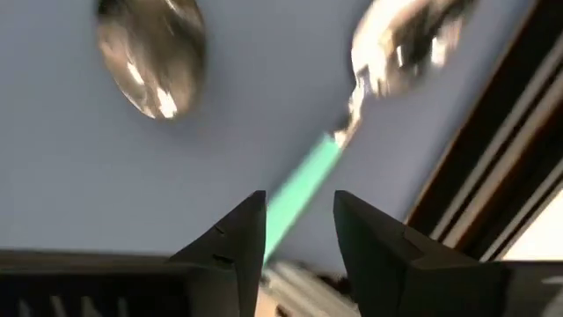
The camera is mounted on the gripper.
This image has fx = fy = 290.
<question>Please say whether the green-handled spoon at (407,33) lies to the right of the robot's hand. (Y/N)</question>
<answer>Y</answer>
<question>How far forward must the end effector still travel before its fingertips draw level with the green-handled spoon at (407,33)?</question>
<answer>Looks like 3.9 centimeters.</answer>
